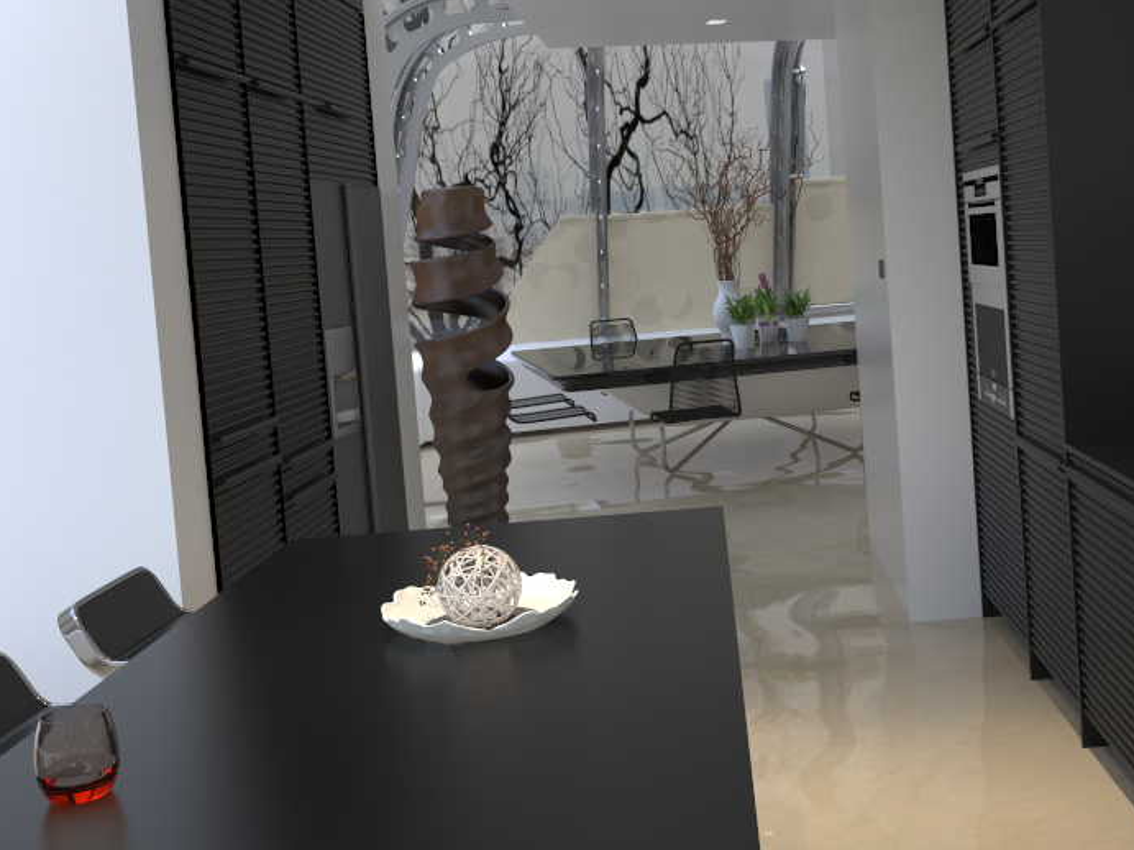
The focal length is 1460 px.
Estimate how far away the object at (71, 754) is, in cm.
179.2
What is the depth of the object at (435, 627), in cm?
250.2
